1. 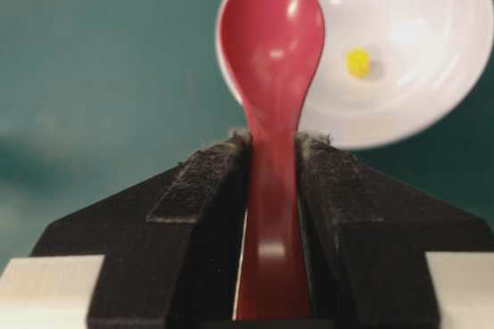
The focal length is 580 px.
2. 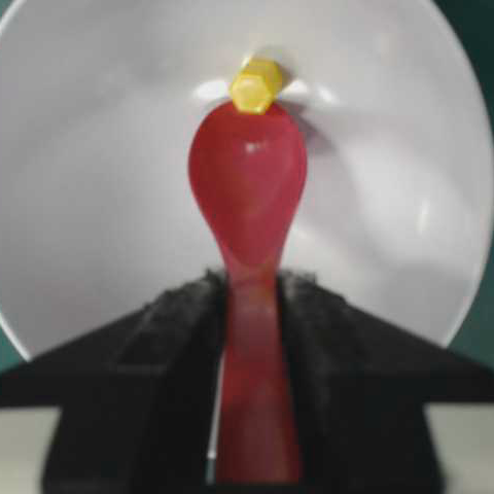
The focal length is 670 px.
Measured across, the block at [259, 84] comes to 1.3 centimeters.
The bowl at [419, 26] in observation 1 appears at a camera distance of 36.2 centimeters.
